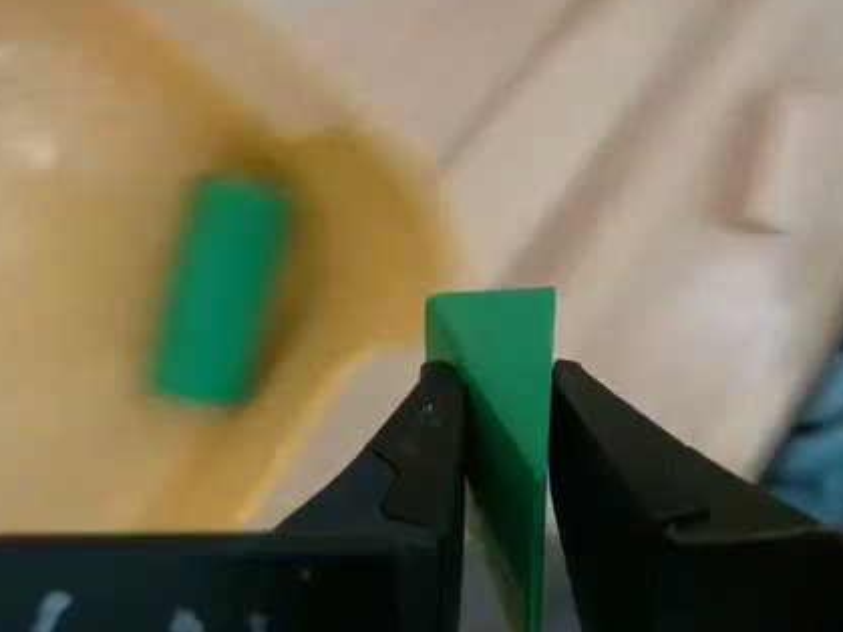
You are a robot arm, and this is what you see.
Q: If the box drawn around the green cylinder at pixel column 218, row 288 is expanded until it covers the green block at pixel column 495, row 413 too, which vertical edge of the box stays where it was, the right or left one?
a: right
b: left
A: b
Q: In a mirrored copy of this image, which would be further right, the green block at pixel column 495, row 413 or the green cylinder at pixel column 218, row 288?
a: the green cylinder
b: the green block
A: a
